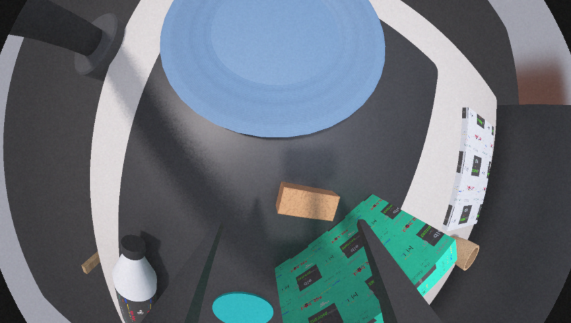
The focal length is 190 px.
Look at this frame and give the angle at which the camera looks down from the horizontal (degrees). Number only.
79
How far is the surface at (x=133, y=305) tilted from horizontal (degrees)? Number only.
21
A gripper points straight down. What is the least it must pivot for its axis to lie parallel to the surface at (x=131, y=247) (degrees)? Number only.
1
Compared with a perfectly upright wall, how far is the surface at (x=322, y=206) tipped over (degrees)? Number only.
90
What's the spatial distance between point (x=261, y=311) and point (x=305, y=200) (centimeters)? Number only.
19.0
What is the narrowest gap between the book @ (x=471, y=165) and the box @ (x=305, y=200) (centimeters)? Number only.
24.2
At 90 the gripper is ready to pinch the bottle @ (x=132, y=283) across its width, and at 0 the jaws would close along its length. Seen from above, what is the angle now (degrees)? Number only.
68
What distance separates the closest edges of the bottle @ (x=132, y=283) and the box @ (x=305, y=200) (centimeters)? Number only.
15.4
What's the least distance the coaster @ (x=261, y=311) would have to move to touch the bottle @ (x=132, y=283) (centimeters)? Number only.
8.0
